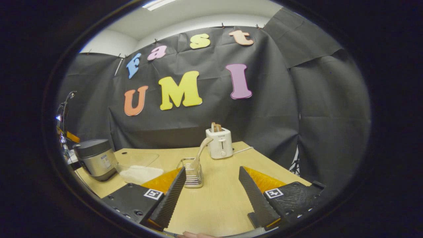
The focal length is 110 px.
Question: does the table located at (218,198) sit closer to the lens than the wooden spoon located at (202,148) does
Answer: yes

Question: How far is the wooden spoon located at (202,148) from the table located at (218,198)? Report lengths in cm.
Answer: ~21.4 cm

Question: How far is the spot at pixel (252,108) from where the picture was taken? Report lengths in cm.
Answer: ~75.1 cm

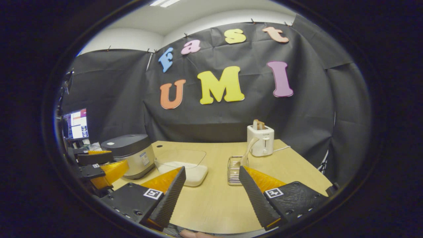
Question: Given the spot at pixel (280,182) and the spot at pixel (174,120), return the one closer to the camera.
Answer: the spot at pixel (280,182)

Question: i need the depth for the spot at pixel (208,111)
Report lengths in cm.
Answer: ~85.5 cm

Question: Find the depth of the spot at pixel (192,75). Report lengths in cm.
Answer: ~89.1 cm

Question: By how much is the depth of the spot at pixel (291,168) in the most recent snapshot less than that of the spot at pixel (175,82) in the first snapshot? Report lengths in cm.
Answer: 44.0 cm

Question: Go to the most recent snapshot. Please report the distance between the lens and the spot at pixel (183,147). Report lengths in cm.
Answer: ~81.6 cm

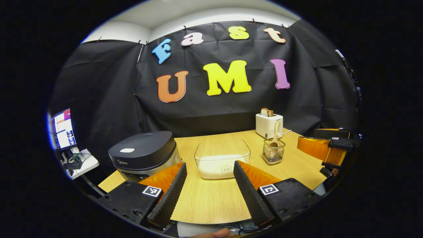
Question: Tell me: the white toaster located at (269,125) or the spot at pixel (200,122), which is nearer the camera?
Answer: the white toaster located at (269,125)

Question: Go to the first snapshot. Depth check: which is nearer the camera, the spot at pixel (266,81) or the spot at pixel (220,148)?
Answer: the spot at pixel (220,148)

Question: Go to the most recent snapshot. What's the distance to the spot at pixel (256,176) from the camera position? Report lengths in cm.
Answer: ~9.1 cm

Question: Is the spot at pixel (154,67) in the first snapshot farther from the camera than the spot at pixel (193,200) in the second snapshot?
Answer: yes

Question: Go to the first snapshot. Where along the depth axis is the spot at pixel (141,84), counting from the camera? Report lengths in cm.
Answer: ~82.4 cm

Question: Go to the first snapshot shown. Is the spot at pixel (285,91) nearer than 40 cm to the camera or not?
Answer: no

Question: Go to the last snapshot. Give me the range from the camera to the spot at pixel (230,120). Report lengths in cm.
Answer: ~78.3 cm

